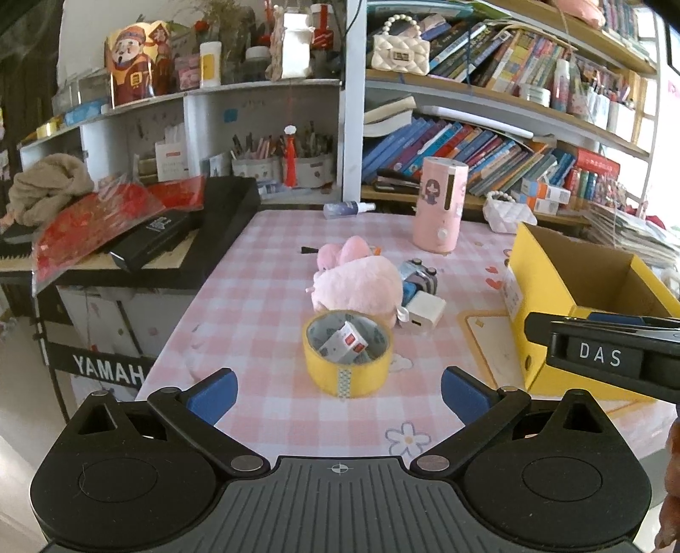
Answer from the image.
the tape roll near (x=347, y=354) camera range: 12.1 in
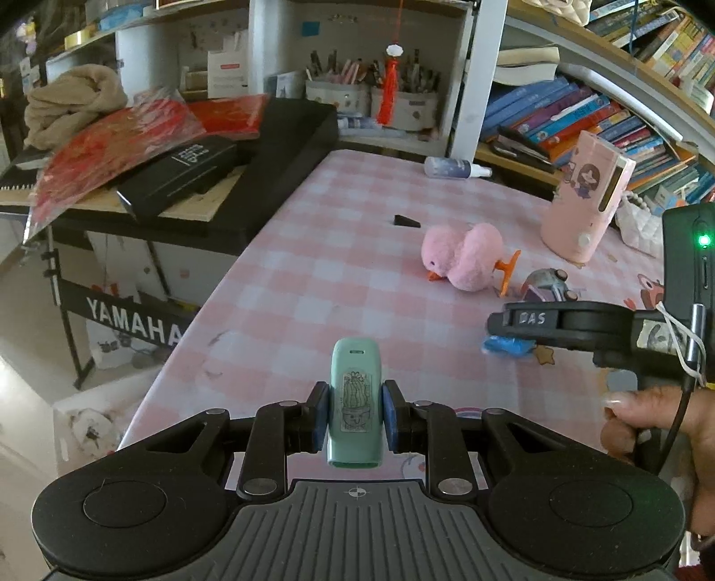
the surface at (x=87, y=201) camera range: 14.1 in
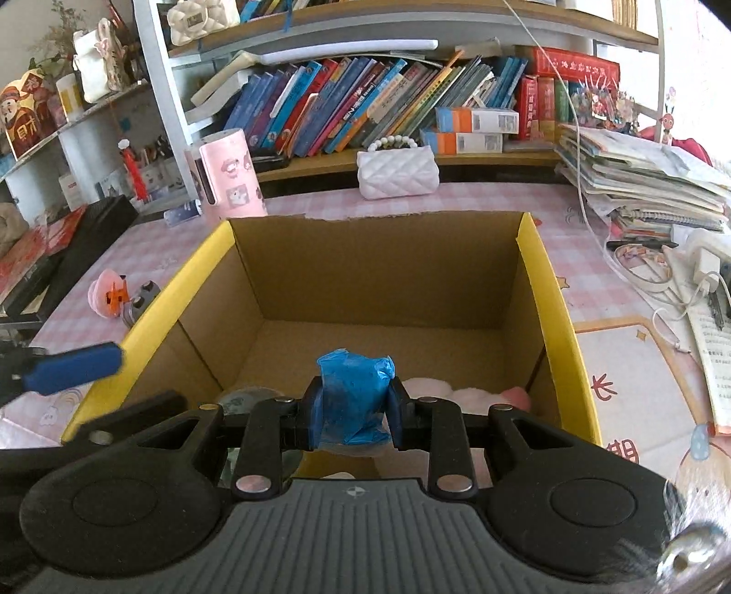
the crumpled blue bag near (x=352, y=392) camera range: 5.0 in
